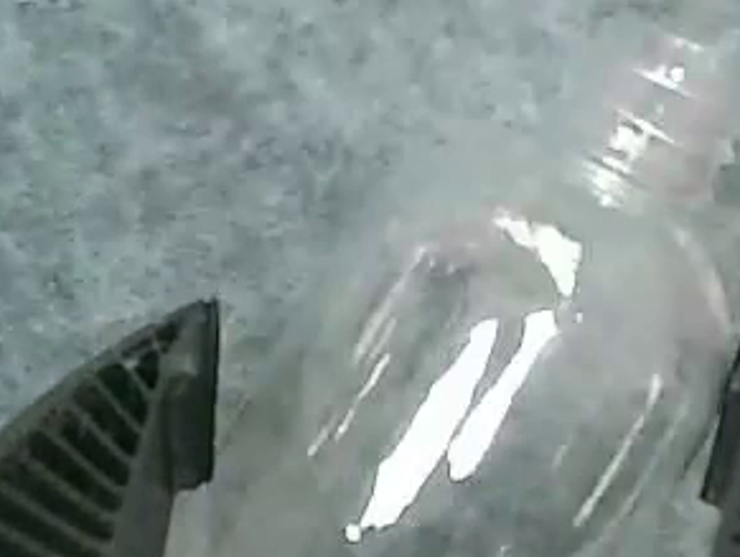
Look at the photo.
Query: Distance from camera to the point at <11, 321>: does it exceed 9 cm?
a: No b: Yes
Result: b
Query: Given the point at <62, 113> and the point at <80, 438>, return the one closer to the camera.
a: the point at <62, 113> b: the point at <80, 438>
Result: b
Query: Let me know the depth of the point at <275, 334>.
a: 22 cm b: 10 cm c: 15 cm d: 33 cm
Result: c
